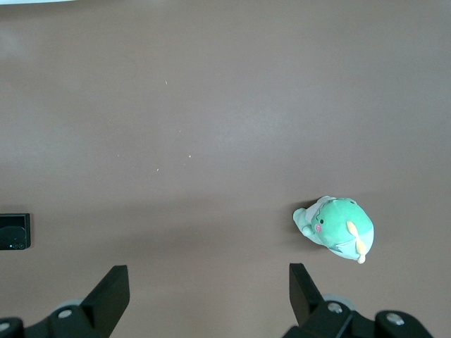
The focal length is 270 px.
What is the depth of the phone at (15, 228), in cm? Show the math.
Physical size: about 8.5 cm
Opposite edges: (15, 213), (15, 249)
Size in the image = 249 - 213 = 36 px
Depth = focal length * physical size / size in the image = 270 * 8.5 / 36 = 63.8 cm
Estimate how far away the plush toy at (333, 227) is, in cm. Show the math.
Physical size: about 9.8 cm
Opposite edges: (324, 245), (350, 199)
Size in the image = sqrt((350 - 324)^2 + (245 - 199)^2) = 53 px
Depth = focal length * physical size / size in the image = 270 * 9.8 / 53 = 49.9 cm
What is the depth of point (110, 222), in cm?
64.3
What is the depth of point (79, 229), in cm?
64.2
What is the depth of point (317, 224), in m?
0.51
